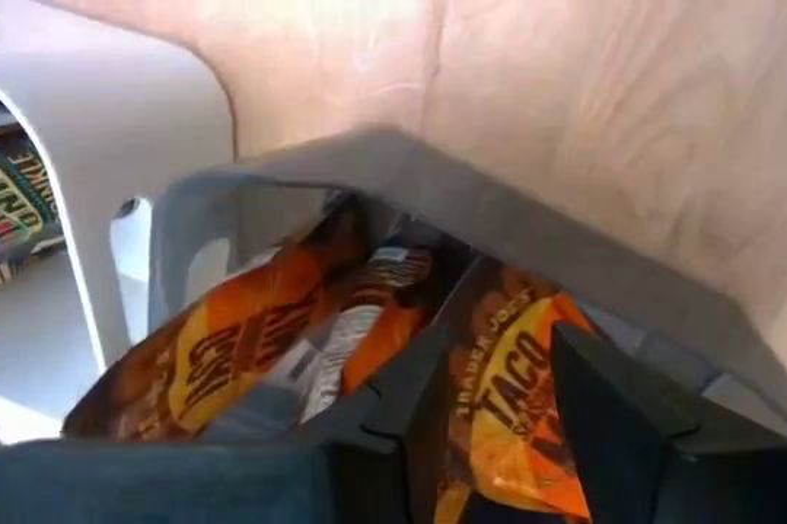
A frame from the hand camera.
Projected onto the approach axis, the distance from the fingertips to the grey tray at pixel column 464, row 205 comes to 4.1 cm.
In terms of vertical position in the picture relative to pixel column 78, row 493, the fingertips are further up.
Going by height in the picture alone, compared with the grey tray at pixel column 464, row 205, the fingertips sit lower.
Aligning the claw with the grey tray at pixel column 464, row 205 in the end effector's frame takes 0.7 cm to the left and 2.5 cm up.
